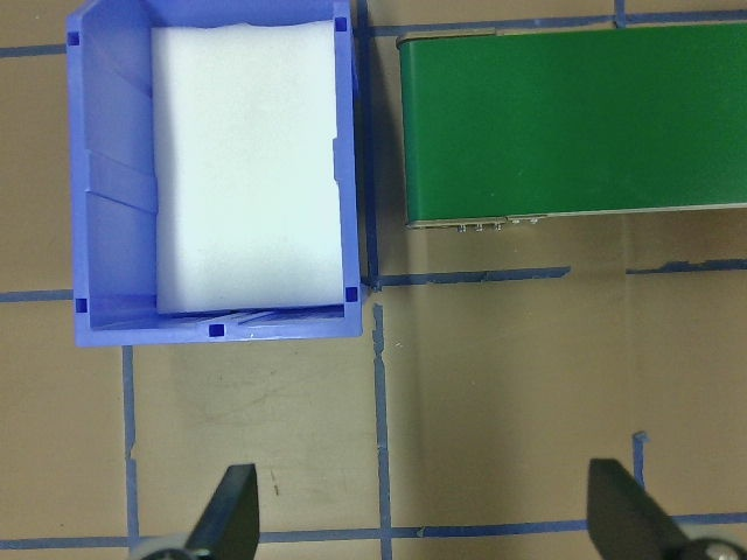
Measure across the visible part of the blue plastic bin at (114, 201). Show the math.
True span ~ 21.3 cm
Edges: (72, 173), (354, 164)
Span in pixels = sqrt((354 - 72)**2 + (173 - 164)**2) = 282 px
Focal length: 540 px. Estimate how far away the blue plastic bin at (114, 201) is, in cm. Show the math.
Distance = focal length * true span / span in pixels = 540 * 21.3 / 282 = 40.8 cm
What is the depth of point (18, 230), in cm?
52.6
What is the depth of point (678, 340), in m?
0.507
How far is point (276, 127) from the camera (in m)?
0.499
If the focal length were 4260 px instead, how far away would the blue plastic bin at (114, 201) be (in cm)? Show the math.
Distance = focal length * true span / span in pixels = 4260 * 21.3 / 282 = 321.8 cm
